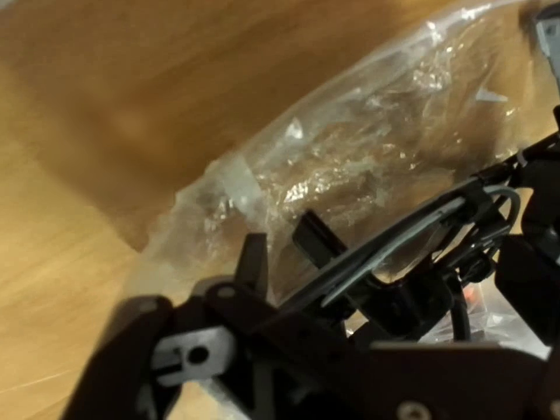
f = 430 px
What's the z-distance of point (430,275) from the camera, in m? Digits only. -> 0.159
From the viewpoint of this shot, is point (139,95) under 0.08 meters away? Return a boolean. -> False
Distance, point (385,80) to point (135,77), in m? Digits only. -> 0.083
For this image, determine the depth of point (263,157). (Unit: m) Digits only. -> 0.158
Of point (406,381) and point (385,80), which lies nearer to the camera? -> point (406,381)
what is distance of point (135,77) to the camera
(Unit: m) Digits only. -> 0.124
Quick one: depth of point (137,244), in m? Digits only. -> 0.168
